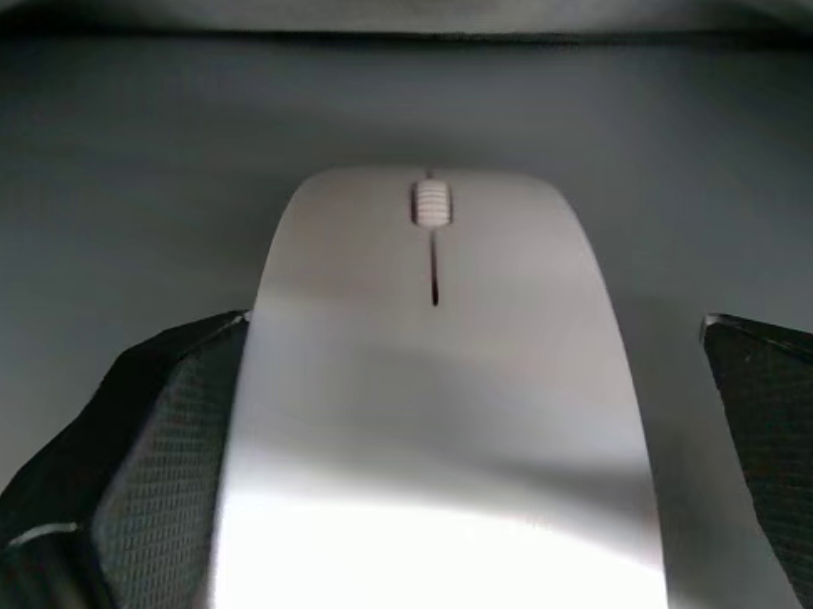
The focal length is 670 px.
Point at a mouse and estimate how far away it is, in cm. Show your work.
Location: (439, 477)
Edges: (233, 419), (640, 417)
Apparent span = sqrt((640 - 233)**2 + (419 - 417)**2) = 407 px
Real span ~ 5.0 cm
Depth = focal length * real span / apparent span = 670 * 5.0 / 407 = 8.2 cm
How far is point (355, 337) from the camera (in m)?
0.090
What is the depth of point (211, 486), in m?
0.082
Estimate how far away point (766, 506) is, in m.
0.086
